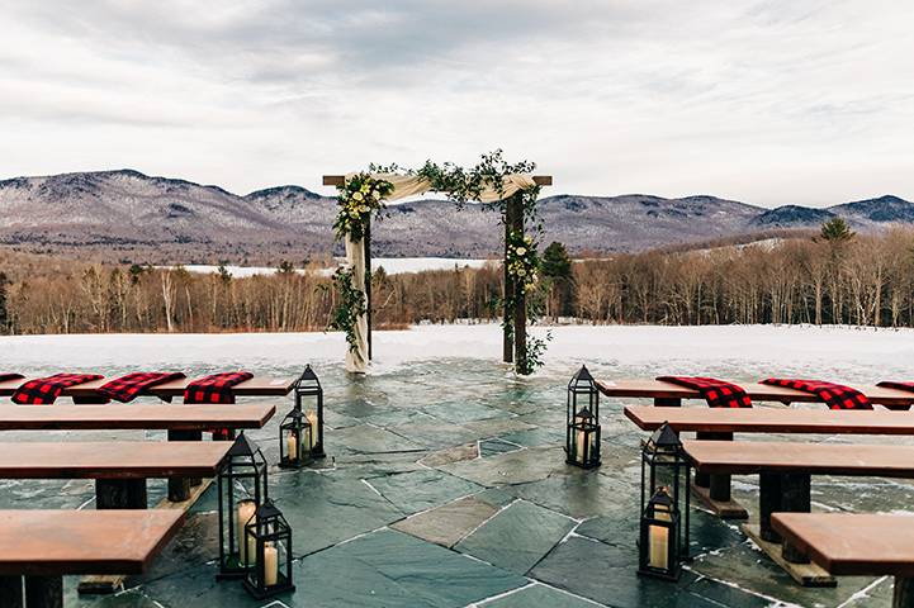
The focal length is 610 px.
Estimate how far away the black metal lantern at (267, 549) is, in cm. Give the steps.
Opposite edges: (267, 500), (271, 597)
Physical span ≈ 33.5 cm
Span in the image = √((271 − 267)² + (597 − 500)²) = 97 px
Depth = focal length × physical span / span in the image = 610 × 33.5 / 97 = 210.7 cm
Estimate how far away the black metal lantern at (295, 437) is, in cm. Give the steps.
Opposite edges: (298, 409), (298, 467)
Physical span ≈ 33.9 cm
Span in the image = 467 − 409 = 58 px
Depth = focal length × physical span / span in the image = 610 × 33.9 / 58 = 356.5 cm
